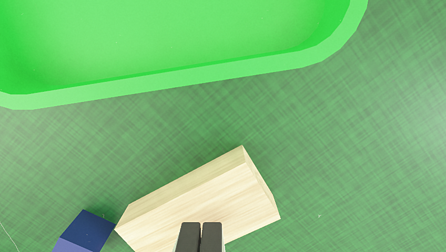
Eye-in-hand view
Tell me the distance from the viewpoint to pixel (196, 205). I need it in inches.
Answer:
4.9 inches
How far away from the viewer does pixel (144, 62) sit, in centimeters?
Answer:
11.8 centimeters
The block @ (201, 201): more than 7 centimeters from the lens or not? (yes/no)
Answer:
Yes
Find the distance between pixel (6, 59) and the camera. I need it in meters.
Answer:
0.114 meters
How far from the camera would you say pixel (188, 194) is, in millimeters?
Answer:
123 millimeters
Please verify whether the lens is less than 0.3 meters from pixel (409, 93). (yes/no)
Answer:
Yes
